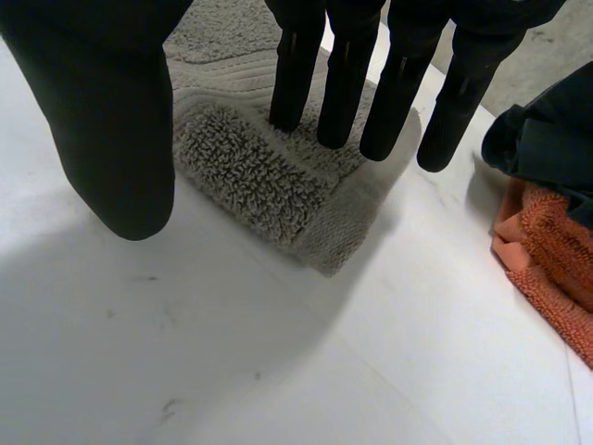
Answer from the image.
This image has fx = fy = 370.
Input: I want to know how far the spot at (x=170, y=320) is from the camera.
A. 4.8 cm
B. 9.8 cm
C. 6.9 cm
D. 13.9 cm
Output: B
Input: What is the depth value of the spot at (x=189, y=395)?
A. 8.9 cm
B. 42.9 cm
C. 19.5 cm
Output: A
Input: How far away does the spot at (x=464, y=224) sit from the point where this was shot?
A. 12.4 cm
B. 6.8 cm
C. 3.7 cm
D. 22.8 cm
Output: D
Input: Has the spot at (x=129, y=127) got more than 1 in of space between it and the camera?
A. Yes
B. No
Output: A
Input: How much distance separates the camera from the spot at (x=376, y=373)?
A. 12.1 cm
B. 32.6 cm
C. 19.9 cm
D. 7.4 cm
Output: A
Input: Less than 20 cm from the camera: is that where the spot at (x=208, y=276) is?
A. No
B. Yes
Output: B
